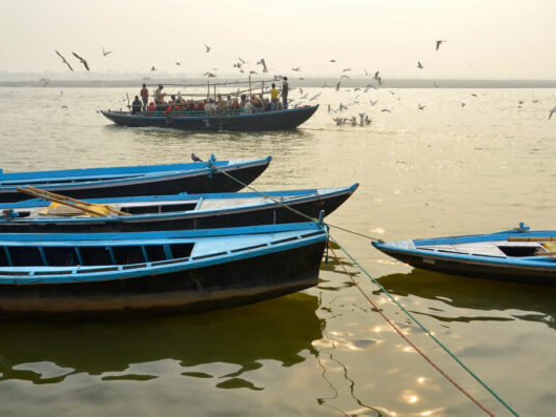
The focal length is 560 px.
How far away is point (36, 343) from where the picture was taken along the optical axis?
24.5 ft

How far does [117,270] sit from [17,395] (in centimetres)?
191

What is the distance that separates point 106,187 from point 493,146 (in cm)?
2003

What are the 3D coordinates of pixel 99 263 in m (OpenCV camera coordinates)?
(-2.80, 0.86, 8.79)

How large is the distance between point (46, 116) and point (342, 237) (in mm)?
43722

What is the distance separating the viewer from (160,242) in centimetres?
839

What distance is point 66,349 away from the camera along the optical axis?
7.30m

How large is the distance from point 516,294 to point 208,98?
2589 centimetres

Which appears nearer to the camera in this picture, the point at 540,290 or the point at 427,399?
the point at 427,399

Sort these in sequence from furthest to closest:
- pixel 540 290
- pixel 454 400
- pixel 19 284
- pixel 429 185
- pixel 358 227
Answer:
pixel 429 185
pixel 358 227
pixel 540 290
pixel 19 284
pixel 454 400

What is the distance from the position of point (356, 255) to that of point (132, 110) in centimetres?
2650

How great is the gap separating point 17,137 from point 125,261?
26.8 m

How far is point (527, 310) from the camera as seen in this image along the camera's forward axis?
8.32 meters

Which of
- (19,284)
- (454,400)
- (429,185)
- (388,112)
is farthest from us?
(388,112)

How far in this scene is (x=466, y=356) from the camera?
6994 mm

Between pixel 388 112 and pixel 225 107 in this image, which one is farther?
pixel 388 112

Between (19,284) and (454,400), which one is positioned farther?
(19,284)

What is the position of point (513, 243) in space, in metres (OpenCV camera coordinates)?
(3.91, 0.58, 9.32)

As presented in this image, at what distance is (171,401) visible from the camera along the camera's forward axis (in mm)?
6120

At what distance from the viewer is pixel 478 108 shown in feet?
204

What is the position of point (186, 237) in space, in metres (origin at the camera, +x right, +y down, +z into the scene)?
(-1.39, 0.45, 8.51)

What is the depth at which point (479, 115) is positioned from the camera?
50392 millimetres

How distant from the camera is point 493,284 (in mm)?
9230
